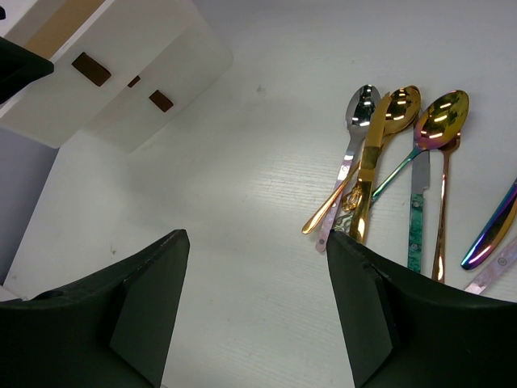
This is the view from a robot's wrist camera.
- Which direction, right or left, would the silver spoon at (367,97) travel in this view if relocated farther from the gripper on the same side?
- right
- If the gripper slid straight sideways into the gold spoon at (405,107), which side of the gold spoon at (405,107), as the camera sees it, would not take the hit, left or right?
- right
- Ranked by vertical place in the image, with rank 1 nearest the top edge, which of the silver spoon at (367,97) or the silver knife at (421,173) has the lower-numbered rank?
- the silver spoon
